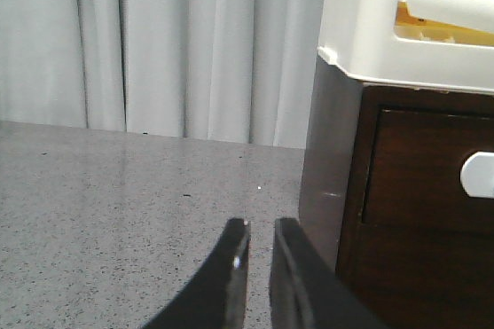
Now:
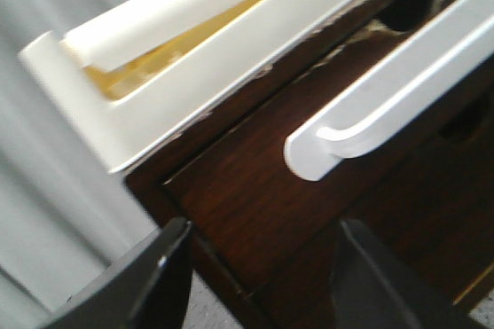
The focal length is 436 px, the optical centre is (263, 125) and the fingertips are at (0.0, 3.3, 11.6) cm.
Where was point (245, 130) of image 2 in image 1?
[457, 122]
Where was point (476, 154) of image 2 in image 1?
out of view
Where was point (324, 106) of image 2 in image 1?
out of view
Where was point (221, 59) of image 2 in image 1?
[480, 66]
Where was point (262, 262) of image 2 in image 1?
[386, 211]
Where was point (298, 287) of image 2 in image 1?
[389, 247]
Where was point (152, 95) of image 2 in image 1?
[422, 51]
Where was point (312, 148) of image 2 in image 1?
[487, 172]
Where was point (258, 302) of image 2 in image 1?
[361, 232]
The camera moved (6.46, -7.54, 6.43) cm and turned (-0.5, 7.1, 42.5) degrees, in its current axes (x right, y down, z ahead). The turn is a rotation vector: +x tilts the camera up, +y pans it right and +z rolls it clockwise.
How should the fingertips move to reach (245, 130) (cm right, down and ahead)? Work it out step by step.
Same point in image 1: (457, 122)
Lens distortion: small
Corrected for the turn = (457, 122) rotated by (0.5, -7.1, -42.5) degrees = (349, 12)
Disparity in y = 12 - 130 = -118 px
Pixels from centre = 12 - 125 = -113 px
Depth = (focal length * move down - pixels from centre * move ahead) / disparity = (436 * (-7.54) - (-113) * 6.43) / (-118) = (-3287.44 - (-726.59)) / (-118) = -2560.85 / (-118) = 21.7 cm
Right of the camera = (x - centre x) * depth / focal length = (245 - 263) * 21.7 / 436 = -0.9 cm
Down from the camera = (y - centre y) * depth / focal length = (130 - 125) * 21.7 / 436 = 0.2 cm
Offset = (right, down, depth) - fingertips = (-0.9, 0.2, 21.7) - (0.0, 3.3, 11.6) = (-0.9, -3.1, 10.1) cm
Between the fingers? no
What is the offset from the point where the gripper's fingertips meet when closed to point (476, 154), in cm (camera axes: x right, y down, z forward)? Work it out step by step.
Same point in image 1: out of view, so can't triangulate
Depth: about 26.1 cm
Right of the camera: about 12.6 cm
Down from the camera: about 1.8 cm
Offset = (right, down, depth) - fingertips = (12.6, 1.8, 26.1) - (0.0, 3.3, 11.6) = (12.6, -1.5, 14.5) cm
Between the fingers? no
